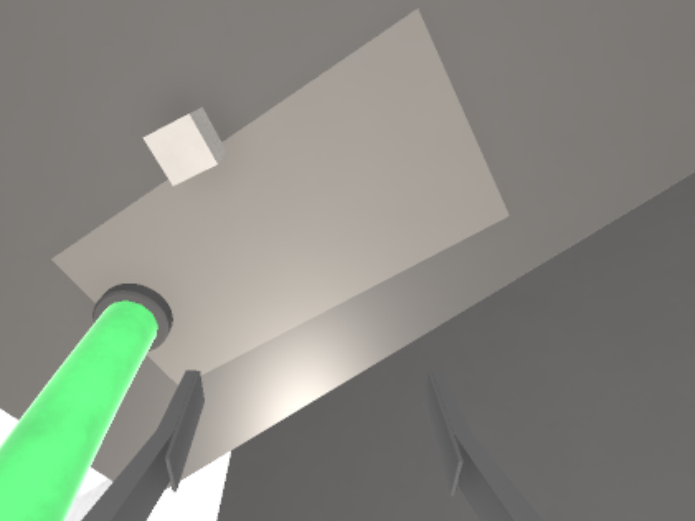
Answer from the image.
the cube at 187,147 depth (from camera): 37.1 centimeters
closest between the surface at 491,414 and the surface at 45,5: The surface at 45,5
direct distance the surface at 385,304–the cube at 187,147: 28.6 centimeters
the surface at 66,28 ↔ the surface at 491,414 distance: 65.6 centimeters
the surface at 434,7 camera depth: 38.6 centimeters
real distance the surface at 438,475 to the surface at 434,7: 54.6 centimeters
